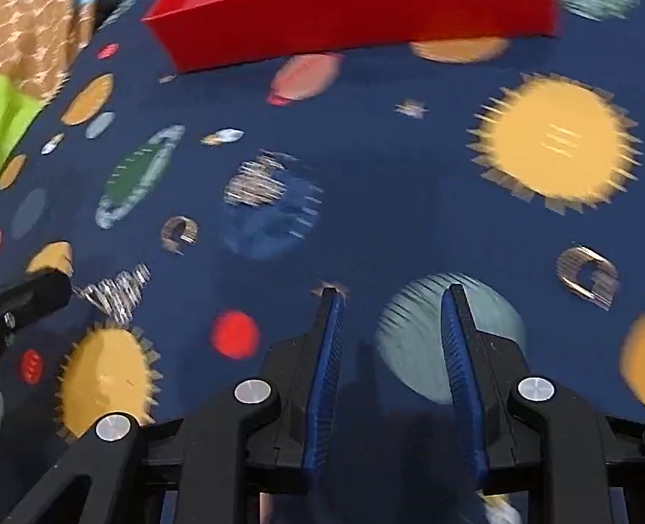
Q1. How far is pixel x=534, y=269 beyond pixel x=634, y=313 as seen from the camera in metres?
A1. 0.021

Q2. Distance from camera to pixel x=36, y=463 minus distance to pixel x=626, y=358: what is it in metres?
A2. 0.065

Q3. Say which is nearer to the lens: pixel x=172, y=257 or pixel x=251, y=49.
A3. pixel x=172, y=257

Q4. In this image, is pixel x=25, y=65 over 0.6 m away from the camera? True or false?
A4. false

